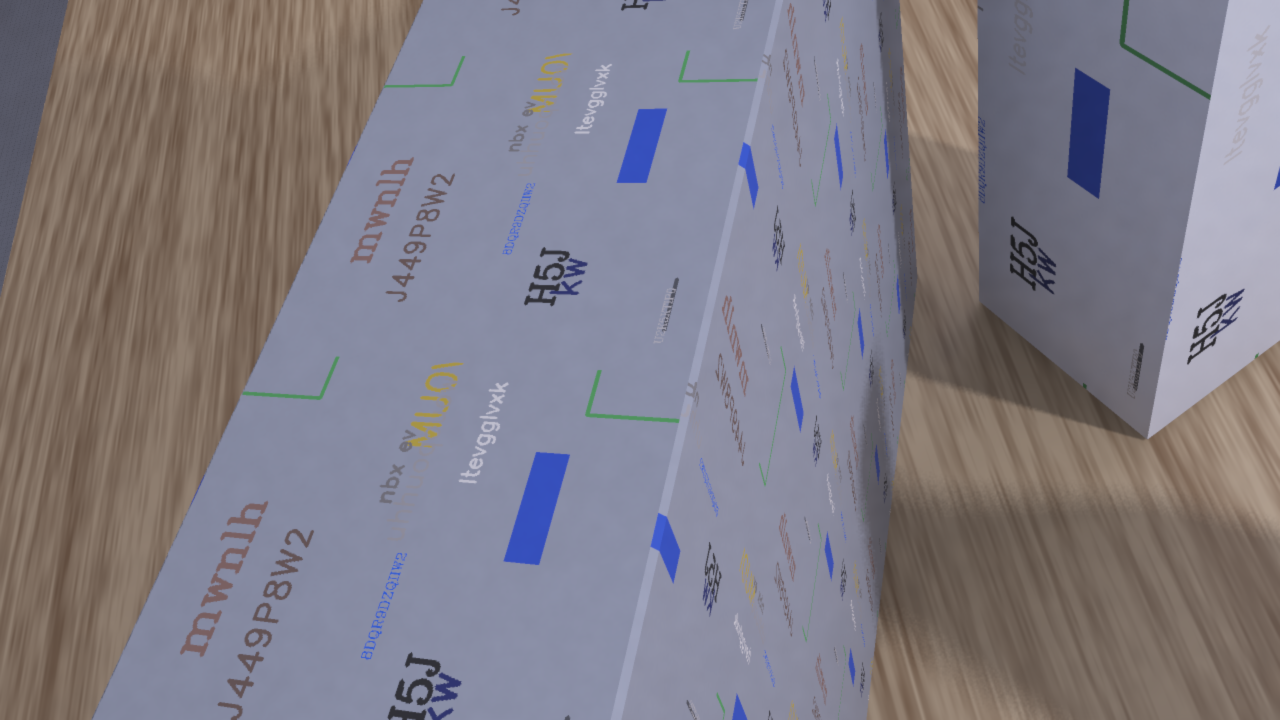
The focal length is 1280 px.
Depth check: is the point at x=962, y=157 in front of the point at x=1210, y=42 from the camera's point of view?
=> no
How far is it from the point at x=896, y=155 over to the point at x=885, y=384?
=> 6.0 cm
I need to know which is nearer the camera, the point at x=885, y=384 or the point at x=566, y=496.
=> the point at x=566, y=496
